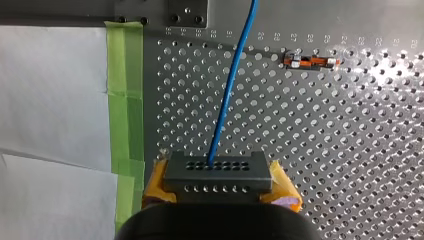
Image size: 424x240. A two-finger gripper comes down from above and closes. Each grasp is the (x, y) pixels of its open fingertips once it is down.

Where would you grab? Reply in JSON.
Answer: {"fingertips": [[304, 79], [307, 40]]}

